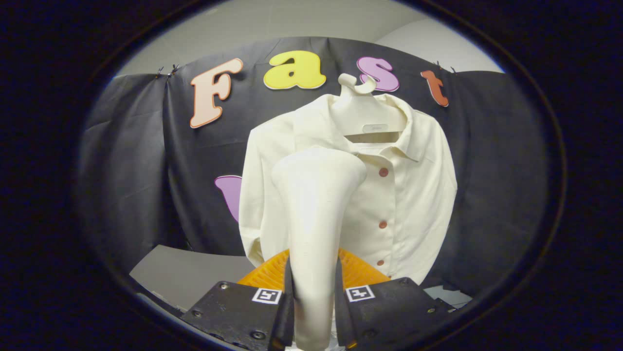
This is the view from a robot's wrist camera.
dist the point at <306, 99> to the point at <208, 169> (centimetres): 48.9
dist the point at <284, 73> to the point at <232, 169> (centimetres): 47.4
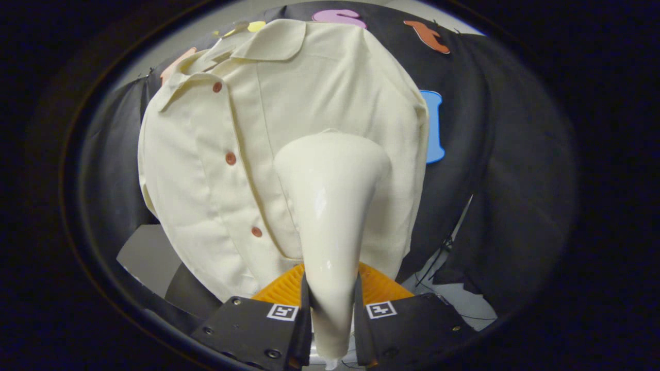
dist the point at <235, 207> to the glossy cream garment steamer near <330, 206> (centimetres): 12.7
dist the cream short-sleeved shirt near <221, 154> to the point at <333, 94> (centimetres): 13.3
